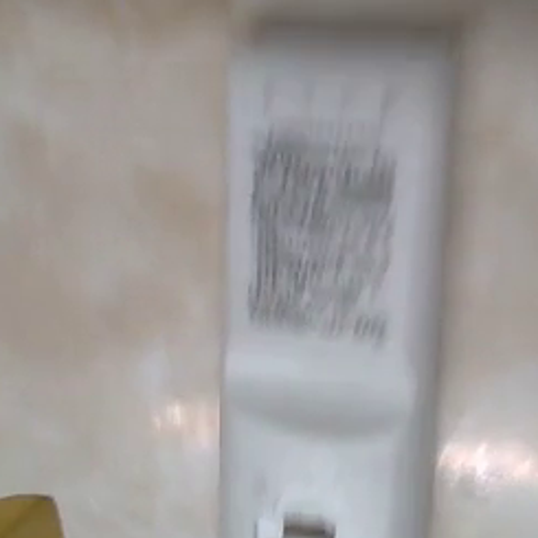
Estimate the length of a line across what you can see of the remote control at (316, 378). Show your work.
True size ≈ 4.8 cm
Edge pixels: (223, 375), (436, 382)
Size in the image = √((436 - 223)² + (382 - 375)²) = 213 px
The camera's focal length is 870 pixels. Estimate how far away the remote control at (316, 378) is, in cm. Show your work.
Depth = focal length × true size / size in the image = 870 × 4.8 / 213 = 19.6 cm
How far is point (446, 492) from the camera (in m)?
0.206
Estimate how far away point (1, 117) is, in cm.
21.9
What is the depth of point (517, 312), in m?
0.194
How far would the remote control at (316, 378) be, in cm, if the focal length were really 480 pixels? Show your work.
Depth = focal length × true size / size in the image = 480 × 4.8 / 213 = 10.8 cm
